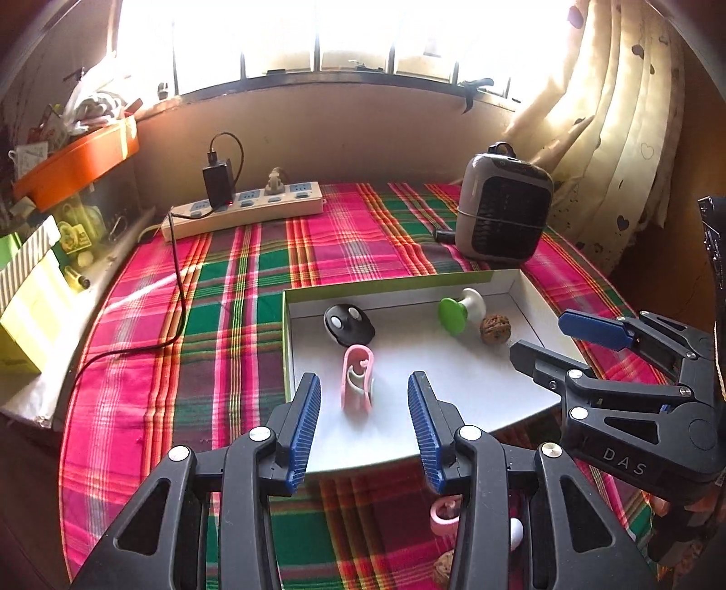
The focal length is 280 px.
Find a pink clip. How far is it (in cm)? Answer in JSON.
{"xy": [356, 385], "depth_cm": 19.1}
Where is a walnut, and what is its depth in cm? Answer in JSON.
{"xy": [495, 330], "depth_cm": 22.2}
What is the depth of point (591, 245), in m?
0.68
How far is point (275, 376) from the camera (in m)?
0.21
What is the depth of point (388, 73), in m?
0.39
